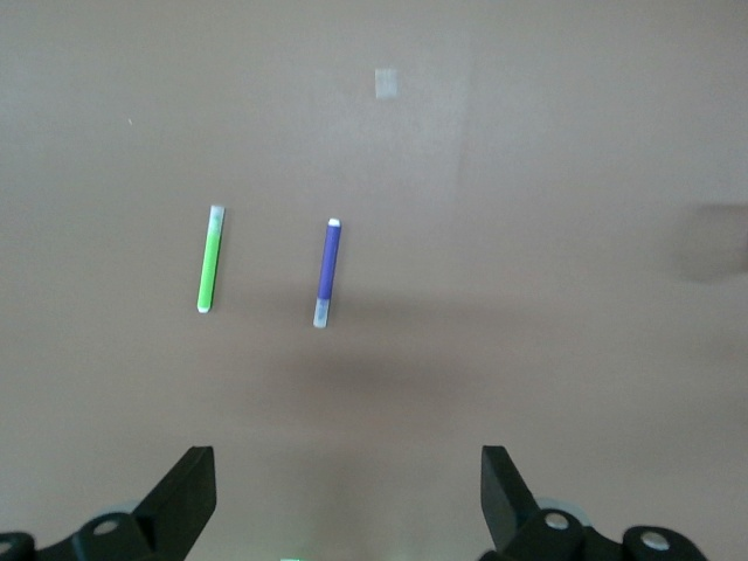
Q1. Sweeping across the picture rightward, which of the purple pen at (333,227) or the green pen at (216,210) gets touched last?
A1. the purple pen

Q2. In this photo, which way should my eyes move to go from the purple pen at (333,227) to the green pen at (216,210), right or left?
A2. left

